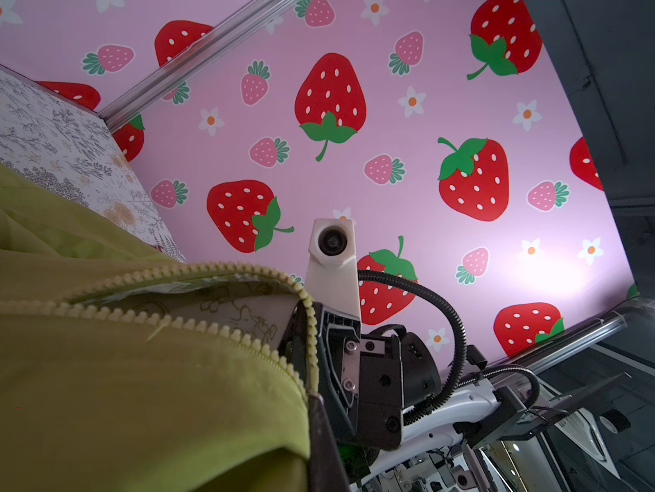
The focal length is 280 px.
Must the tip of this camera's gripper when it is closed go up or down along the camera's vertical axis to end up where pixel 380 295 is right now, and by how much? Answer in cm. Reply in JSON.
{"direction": "down", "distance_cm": 6.8}

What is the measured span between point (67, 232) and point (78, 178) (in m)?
0.195

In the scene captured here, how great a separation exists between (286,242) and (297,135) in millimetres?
243

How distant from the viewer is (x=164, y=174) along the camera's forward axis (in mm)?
663

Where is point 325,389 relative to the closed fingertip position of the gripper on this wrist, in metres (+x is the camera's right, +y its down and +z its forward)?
(0.007, 0.010, 0.038)

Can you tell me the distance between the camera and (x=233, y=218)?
26.74 inches

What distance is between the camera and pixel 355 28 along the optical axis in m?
0.659

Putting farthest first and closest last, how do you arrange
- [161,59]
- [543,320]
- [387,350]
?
[543,320], [161,59], [387,350]

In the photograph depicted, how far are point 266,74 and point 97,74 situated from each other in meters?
0.344

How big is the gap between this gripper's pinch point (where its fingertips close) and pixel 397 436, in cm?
8.9

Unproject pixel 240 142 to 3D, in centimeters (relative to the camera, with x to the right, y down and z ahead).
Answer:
(-21.7, -23.5, 66.6)

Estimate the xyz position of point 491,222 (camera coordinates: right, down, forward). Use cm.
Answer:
(39.7, -5.1, 71.0)

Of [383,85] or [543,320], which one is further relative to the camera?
[543,320]

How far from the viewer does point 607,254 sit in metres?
0.740

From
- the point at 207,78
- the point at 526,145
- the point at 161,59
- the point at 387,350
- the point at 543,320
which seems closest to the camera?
the point at 387,350

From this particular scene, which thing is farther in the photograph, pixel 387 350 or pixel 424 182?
pixel 424 182

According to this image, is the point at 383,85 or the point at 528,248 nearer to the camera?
the point at 383,85

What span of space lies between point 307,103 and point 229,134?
201 mm

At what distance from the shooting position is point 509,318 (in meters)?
0.746

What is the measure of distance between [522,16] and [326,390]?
0.878m

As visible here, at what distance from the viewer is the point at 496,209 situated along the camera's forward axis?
70.8 cm

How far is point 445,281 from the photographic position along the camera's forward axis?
0.720 meters

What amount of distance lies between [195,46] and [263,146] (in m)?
0.248

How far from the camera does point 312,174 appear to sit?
679 millimetres

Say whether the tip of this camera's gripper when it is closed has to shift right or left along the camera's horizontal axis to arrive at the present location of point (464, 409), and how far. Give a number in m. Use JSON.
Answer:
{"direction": "right", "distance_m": 0.173}

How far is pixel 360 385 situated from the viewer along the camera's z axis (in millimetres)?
173

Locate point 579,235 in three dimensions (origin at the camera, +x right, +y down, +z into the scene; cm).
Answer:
(61.2, -2.3, 72.8)
